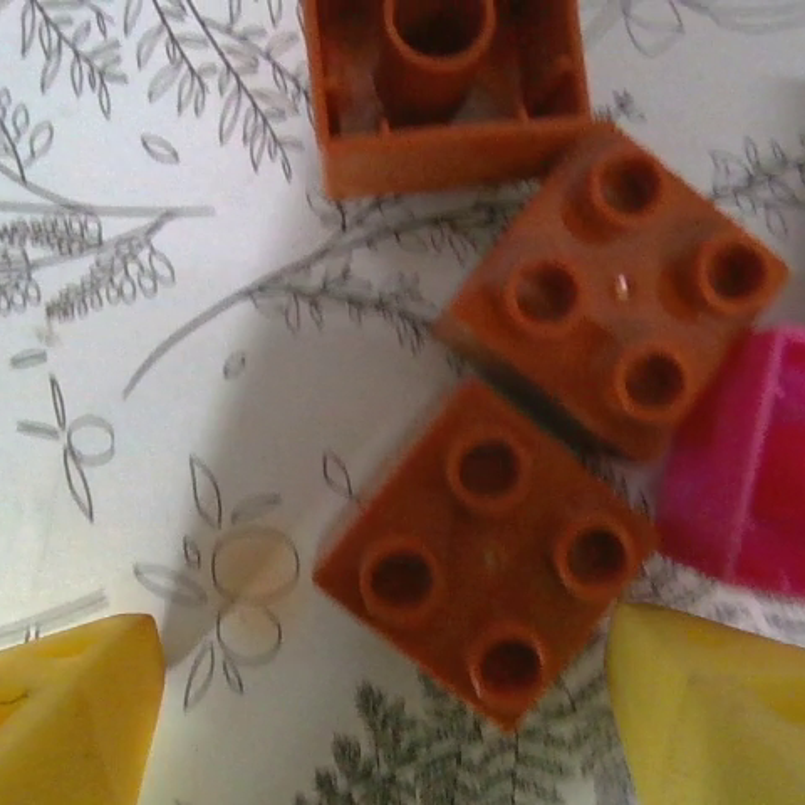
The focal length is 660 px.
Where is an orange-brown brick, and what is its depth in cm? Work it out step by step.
Position in the image: (483, 545)
Edge pixels: (409, 655), (570, 452)
Size in pixels = √((570 − 409)² + (655 − 452)²) = 259 px
Real size ≈ 3.0 cm
Depth = focal length × real size ÷ size in pixels = 660 × 3.0 ÷ 259 = 7.6 cm
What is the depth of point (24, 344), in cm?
9.5
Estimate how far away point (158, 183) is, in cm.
9.6
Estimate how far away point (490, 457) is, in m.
0.079
